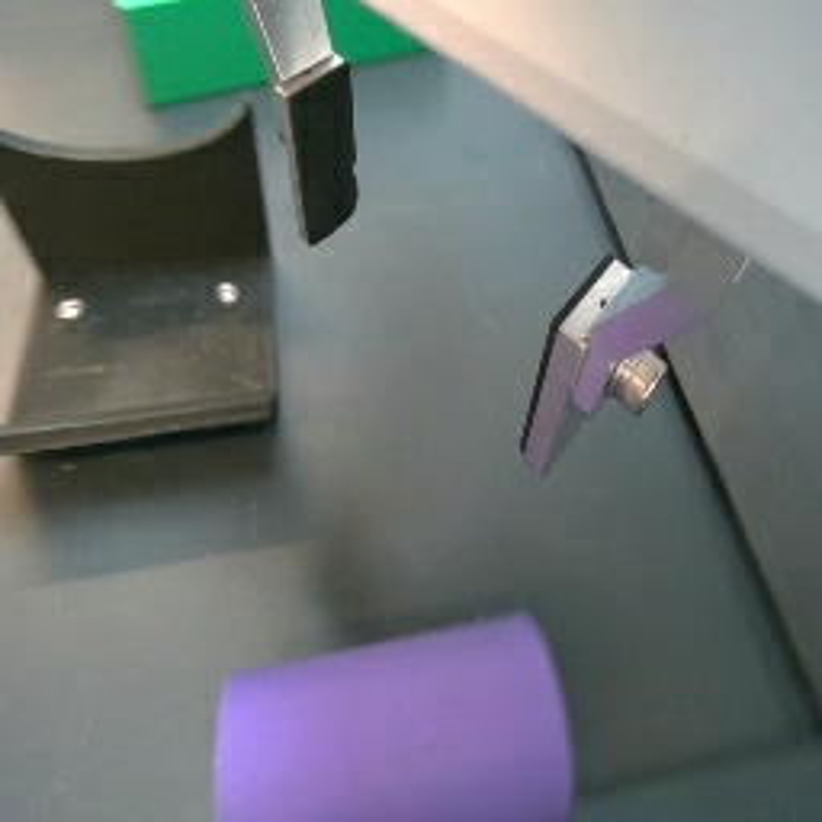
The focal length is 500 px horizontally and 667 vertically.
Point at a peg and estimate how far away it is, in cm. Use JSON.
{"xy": [393, 733], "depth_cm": 14.1}
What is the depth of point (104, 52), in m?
0.360
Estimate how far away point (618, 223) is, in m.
0.305
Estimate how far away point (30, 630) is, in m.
0.192
